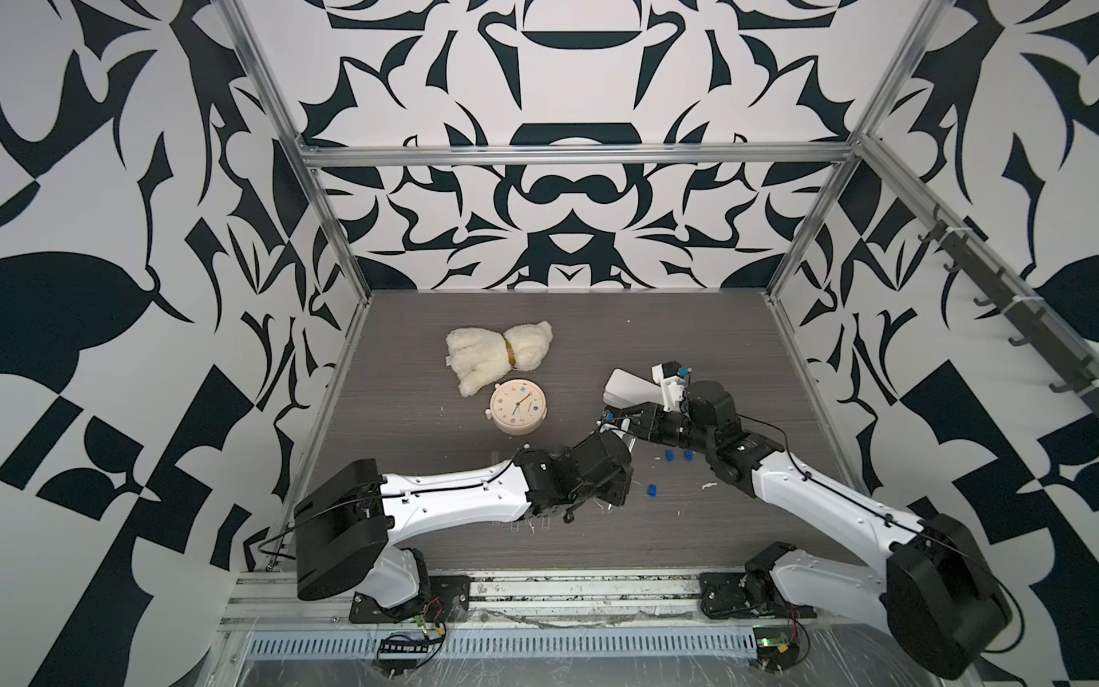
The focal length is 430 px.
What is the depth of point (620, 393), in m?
0.971
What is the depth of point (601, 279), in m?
1.261
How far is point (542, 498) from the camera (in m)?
0.543
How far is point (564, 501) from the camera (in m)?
0.569
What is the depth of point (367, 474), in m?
0.449
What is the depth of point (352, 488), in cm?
43.6
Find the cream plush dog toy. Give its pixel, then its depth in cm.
(477, 356), 96.4 cm
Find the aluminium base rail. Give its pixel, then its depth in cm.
(646, 603), 75.6 cm
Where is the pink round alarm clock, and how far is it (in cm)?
(518, 406), 96.9 cm
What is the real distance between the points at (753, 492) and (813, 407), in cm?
52.9
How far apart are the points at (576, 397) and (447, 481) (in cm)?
53.9
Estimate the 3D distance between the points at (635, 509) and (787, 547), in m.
0.273
